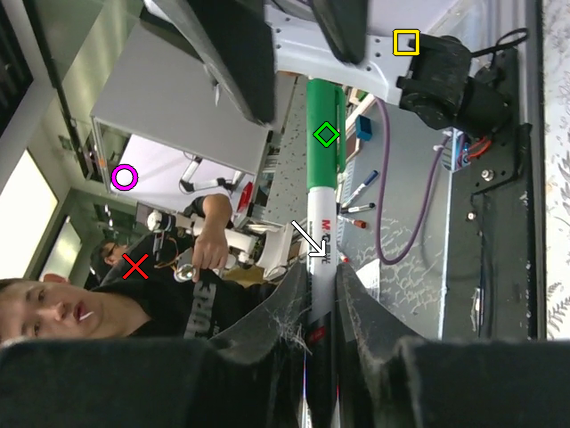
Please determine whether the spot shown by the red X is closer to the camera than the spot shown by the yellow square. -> Nope
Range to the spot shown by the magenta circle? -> 313.3 cm
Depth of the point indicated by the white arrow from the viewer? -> 13.0 cm
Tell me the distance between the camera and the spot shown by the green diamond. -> 13.8 cm
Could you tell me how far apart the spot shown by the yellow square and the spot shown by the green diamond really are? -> 35.0 cm
